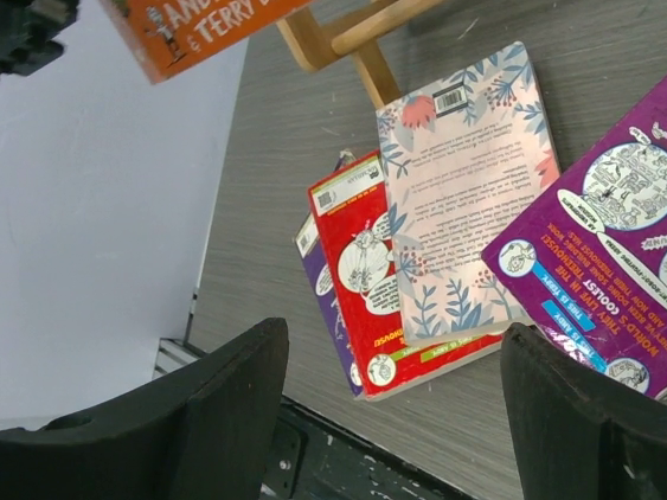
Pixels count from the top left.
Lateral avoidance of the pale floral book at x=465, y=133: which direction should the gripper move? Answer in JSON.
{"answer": "left"}
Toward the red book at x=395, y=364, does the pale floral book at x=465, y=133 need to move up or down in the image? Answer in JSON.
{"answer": "down"}
